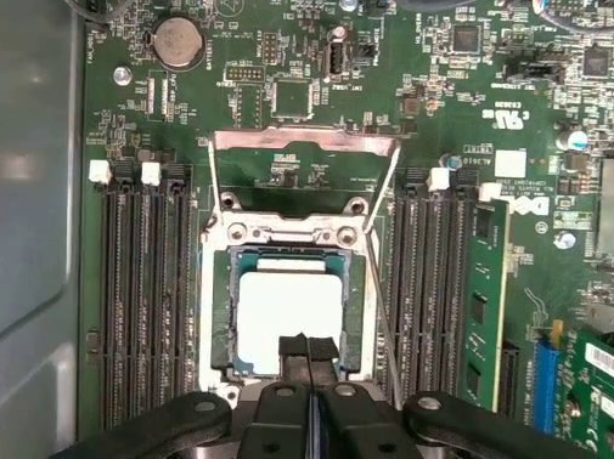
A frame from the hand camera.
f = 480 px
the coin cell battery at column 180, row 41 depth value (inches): 7.9
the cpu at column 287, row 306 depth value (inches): 8.0
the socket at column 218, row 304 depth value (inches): 8.3
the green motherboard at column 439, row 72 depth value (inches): 8.2
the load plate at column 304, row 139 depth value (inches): 8.0
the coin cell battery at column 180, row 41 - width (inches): 0.8
